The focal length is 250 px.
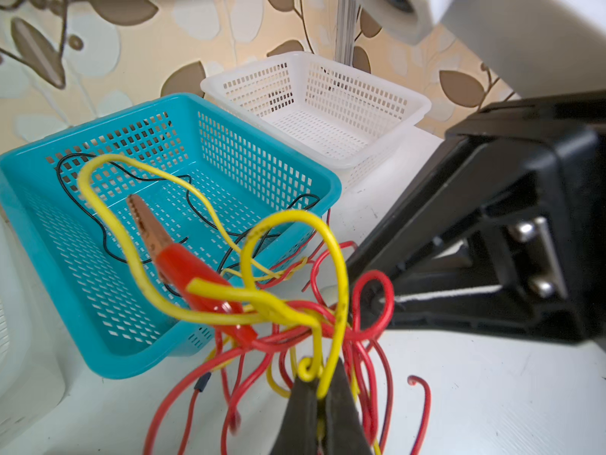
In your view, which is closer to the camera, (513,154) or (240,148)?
(513,154)

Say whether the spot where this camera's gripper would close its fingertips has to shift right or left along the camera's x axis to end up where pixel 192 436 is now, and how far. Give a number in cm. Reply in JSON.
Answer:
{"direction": "left", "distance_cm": 10.5}

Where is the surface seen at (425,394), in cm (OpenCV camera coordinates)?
(12.4, 15.7, 24.7)

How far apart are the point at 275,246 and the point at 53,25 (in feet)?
1.391

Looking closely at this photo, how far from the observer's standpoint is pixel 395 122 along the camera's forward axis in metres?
0.471

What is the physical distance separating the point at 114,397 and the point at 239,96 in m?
0.481

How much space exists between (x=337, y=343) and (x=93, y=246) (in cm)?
38.9

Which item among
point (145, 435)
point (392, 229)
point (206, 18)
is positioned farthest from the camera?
point (206, 18)

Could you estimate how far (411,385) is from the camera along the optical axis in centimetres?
25.2

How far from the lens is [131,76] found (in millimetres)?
442

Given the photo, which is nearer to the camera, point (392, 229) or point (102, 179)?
point (392, 229)

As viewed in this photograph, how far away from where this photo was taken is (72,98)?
0.412m

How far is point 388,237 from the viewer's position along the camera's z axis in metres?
0.099

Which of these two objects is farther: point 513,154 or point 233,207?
point 233,207

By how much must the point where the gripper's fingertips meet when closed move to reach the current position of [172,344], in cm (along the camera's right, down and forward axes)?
(-9.7, 2.5, 9.0)

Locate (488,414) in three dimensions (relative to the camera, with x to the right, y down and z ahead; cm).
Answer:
(18.1, 17.0, 23.3)

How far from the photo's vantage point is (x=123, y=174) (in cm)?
41.5

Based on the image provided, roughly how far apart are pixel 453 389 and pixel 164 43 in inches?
24.47

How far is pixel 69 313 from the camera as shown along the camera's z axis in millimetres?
201

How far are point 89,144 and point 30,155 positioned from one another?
0.060m

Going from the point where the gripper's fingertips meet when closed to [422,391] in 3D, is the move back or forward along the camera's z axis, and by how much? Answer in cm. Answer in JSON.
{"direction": "forward", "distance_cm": 15.5}

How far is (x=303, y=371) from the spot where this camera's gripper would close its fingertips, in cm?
1.3

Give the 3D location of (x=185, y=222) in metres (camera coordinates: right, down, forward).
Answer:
(-0.175, -0.007, 0.396)

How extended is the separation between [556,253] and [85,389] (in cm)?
37.3

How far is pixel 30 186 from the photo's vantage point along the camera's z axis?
0.339 m

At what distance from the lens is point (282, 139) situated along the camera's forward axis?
13.69 inches

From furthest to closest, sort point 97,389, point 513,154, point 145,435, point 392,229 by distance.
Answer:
point 97,389 → point 145,435 → point 392,229 → point 513,154
